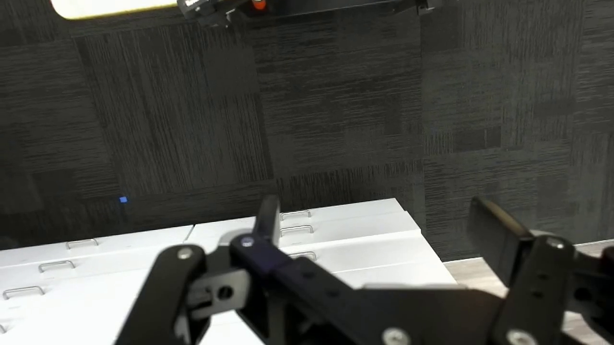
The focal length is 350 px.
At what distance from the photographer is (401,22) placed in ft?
4.136

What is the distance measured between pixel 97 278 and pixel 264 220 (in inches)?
47.05

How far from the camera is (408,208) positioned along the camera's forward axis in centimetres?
150.8

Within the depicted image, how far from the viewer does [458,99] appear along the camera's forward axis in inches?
53.70

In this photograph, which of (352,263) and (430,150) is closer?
(352,263)

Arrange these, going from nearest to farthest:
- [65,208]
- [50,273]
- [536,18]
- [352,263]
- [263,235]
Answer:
[263,235]
[352,263]
[50,273]
[536,18]
[65,208]

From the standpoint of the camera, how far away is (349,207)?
54.14 inches

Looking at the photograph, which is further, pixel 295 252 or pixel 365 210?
pixel 365 210

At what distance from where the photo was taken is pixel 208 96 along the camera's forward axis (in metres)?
1.317

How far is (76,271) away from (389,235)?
1.018 metres

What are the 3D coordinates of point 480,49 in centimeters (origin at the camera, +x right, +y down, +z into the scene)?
(63.5, -46.1, 130.6)

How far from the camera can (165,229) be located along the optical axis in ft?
4.599

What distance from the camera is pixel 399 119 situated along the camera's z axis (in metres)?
1.377

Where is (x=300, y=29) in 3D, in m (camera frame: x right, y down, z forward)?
(-0.031, -0.515, 1.254)

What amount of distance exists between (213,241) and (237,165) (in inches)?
12.69

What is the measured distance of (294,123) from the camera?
136.2 cm

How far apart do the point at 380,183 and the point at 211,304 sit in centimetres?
138.8

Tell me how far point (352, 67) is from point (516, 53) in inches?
24.38

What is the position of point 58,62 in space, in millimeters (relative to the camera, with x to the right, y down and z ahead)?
(-904, -402, 1269)

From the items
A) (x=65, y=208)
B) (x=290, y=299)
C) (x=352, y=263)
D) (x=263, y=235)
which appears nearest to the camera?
(x=290, y=299)

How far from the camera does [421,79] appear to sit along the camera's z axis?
1331 millimetres

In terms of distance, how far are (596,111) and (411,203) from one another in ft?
2.673

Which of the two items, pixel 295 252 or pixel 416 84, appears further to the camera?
pixel 416 84
